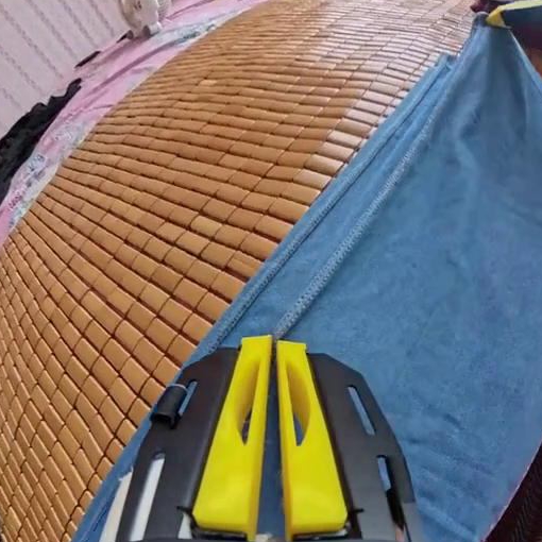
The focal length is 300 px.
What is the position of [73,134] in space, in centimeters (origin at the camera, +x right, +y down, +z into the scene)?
(-55.2, -41.6, 72.4)

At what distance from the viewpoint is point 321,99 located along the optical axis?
441 millimetres

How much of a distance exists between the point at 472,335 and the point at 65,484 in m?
0.481

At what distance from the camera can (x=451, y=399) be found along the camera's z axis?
197 millimetres

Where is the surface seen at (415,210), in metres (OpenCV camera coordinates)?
(0.141, -0.064, 0.280)

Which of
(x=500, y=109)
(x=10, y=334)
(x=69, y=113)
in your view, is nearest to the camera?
(x=500, y=109)

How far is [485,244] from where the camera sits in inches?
9.75

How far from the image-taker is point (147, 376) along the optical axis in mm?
290

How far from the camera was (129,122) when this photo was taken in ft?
1.971

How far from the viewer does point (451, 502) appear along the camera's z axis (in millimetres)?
159

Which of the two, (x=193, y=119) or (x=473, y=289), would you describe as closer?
(x=473, y=289)

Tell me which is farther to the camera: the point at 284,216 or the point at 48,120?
the point at 48,120

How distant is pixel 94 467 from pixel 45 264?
376 mm

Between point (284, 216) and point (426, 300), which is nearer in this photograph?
point (426, 300)

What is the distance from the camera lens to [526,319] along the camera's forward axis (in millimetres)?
207

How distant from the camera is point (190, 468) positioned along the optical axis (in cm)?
6.2

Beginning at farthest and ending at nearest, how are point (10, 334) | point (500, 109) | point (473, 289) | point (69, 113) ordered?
point (69, 113)
point (10, 334)
point (500, 109)
point (473, 289)

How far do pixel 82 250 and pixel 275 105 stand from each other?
38.2 cm

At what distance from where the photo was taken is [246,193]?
1.237 ft

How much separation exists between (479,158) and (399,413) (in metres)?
0.299

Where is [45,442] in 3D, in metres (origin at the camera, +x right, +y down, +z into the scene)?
(-0.316, 0.213, 0.296)

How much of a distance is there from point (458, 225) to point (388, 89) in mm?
282

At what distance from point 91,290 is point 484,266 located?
0.470 m
